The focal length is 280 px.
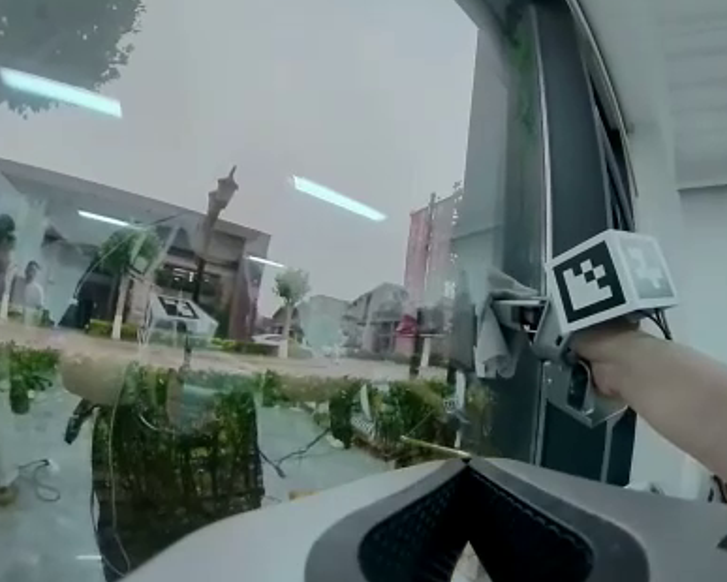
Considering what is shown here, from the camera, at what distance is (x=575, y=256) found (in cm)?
18.8

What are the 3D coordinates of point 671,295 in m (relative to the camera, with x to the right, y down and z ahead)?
(0.243, -0.004, 0.141)

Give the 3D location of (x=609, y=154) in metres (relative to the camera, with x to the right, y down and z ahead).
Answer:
(0.697, -0.450, 0.606)

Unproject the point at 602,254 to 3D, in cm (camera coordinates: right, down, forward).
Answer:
(17.9, -3.4, 16.6)

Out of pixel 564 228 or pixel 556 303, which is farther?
pixel 564 228

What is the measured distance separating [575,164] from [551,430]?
1.868ft

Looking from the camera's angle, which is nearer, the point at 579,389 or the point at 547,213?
the point at 579,389

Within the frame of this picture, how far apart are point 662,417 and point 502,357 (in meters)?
0.20

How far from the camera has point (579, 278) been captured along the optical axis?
184 millimetres

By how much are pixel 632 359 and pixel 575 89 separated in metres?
0.75

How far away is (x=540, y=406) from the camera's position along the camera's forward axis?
0.42 metres

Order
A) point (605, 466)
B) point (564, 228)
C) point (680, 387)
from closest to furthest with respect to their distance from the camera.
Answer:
point (680, 387)
point (605, 466)
point (564, 228)

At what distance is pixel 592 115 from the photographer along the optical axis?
0.47m

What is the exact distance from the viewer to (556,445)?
0.38 m

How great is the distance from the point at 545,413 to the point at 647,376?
32.6 centimetres

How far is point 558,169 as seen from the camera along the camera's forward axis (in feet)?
1.65

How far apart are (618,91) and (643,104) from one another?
0.20 meters

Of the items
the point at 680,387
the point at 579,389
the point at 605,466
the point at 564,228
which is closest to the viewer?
the point at 680,387

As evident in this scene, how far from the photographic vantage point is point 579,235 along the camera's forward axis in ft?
1.44

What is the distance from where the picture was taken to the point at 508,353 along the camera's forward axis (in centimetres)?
31.2

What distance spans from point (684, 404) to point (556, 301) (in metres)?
0.14

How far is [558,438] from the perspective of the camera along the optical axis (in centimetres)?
38.2
